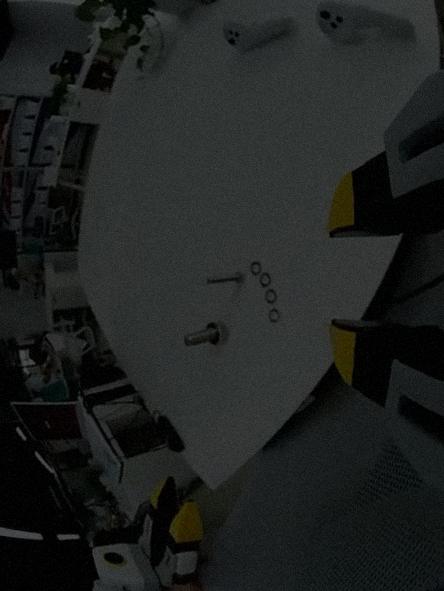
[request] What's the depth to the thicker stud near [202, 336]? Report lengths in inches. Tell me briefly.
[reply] Looks like 14.3 inches.
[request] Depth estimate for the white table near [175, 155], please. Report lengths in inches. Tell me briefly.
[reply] 17.2 inches, roughly.
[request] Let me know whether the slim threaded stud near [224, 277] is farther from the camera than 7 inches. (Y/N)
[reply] Y
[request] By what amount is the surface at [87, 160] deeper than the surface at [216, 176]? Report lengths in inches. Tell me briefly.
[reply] Roughly 128.2 inches.
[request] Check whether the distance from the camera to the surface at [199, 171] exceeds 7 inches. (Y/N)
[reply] Y
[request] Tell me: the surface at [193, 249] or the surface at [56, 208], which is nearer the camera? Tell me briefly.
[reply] The surface at [193, 249] is nearer.
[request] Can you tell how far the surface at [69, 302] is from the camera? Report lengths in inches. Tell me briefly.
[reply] About 126.8 inches.
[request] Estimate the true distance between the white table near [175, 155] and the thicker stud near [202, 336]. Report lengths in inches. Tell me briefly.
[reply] Just about 14.0 inches.
